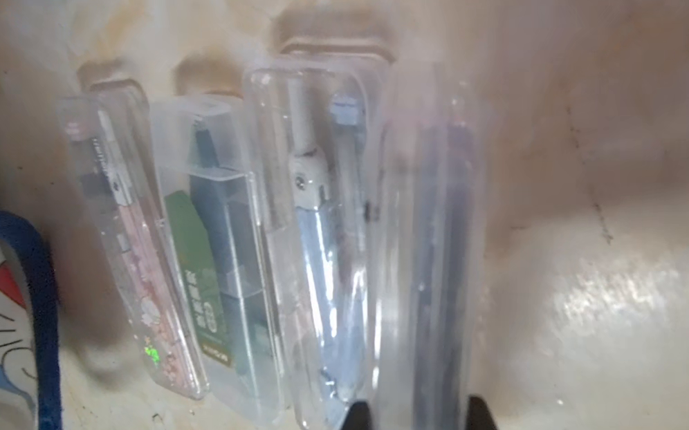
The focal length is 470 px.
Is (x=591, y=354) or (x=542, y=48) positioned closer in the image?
(x=542, y=48)

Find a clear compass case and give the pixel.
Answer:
(425, 229)

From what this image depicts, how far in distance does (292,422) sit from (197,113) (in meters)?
0.136

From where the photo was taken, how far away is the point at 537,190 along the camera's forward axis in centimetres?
11.4

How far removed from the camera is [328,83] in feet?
0.416

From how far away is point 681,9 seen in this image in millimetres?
82

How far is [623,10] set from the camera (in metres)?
0.088

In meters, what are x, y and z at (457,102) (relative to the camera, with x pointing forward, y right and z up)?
(0.116, 0.030, 0.027)

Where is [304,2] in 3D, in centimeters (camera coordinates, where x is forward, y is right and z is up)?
(13.1, -1.1, 5.7)

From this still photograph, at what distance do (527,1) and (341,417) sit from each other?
0.478ft

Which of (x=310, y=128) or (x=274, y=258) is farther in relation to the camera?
(x=274, y=258)

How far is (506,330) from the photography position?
0.449ft

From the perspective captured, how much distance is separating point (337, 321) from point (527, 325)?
0.061 metres

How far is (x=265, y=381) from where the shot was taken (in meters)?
0.197

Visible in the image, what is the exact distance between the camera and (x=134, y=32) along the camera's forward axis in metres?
0.181

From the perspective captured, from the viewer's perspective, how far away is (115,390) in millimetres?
332

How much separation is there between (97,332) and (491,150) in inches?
11.15

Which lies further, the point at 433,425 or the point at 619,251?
the point at 619,251
